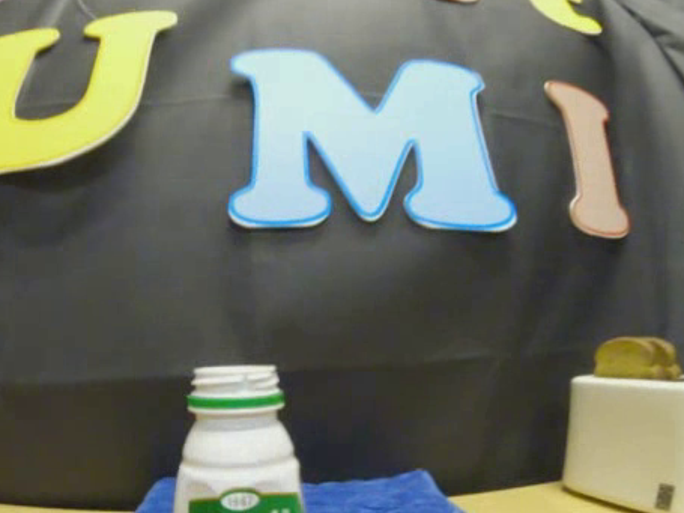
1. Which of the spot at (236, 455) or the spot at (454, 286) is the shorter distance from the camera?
spot at (236, 455)
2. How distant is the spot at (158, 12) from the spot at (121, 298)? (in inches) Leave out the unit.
19.9
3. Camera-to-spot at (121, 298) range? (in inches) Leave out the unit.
21.0
